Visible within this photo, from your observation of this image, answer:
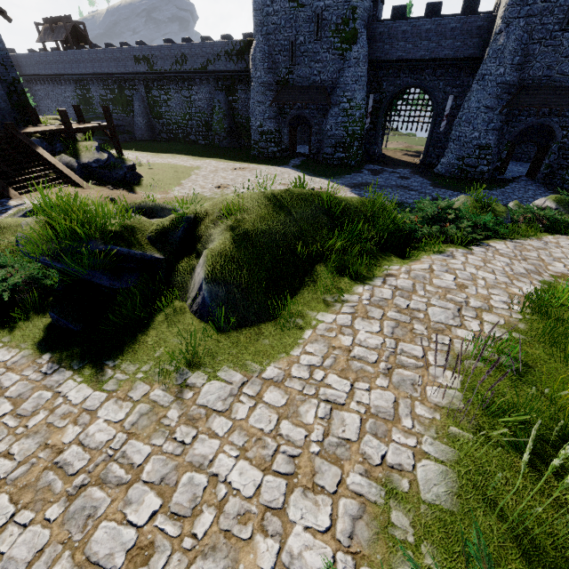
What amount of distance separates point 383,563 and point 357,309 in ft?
10.9

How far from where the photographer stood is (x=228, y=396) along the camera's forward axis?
3885mm

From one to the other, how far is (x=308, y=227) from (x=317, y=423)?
4.56 m

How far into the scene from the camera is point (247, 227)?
6.03 metres

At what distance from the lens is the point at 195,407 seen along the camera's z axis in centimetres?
377

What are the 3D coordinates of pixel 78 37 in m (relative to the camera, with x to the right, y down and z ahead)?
(-29.86, -35.80, 41.28)

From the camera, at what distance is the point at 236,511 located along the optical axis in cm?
279

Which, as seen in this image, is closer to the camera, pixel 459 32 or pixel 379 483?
pixel 379 483

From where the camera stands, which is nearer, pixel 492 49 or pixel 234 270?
pixel 234 270

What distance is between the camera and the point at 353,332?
468cm

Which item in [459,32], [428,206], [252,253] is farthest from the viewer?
[459,32]

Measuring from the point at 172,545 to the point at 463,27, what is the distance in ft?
112

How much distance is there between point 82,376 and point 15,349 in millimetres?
1715

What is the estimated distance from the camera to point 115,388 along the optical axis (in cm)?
412

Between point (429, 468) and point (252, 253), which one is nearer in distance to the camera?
point (429, 468)

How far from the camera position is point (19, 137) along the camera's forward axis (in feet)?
49.7

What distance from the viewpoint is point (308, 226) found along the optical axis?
6.86 metres

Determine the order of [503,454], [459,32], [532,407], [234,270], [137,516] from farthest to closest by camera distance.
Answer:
[459,32], [234,270], [532,407], [503,454], [137,516]

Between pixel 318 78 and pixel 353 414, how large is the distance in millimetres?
30794

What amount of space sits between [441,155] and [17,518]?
34700 mm

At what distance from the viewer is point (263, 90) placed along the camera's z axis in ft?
92.4

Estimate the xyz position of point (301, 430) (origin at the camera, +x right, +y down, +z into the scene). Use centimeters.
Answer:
(21, 176, 341)

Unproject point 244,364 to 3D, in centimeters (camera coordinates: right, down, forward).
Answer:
(-60, 121, 432)
